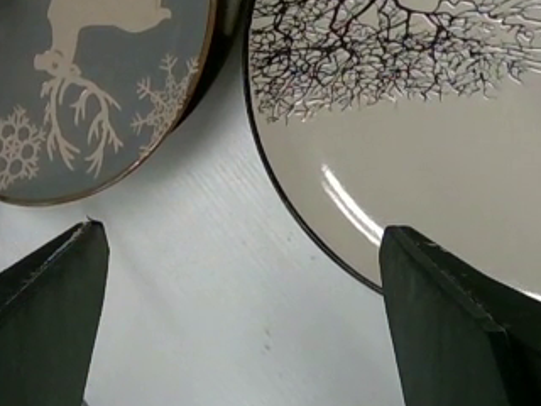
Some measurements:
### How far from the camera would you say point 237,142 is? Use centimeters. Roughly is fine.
Approximately 33 centimetres

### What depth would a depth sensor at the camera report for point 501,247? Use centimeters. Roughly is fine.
Approximately 28 centimetres

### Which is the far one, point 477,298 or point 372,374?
Point 372,374

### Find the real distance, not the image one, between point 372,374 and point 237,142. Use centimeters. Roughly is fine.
Approximately 13 centimetres

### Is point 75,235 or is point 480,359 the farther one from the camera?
Point 75,235

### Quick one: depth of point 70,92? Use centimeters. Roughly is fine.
Approximately 33 centimetres

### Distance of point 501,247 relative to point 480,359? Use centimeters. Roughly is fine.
Approximately 20 centimetres

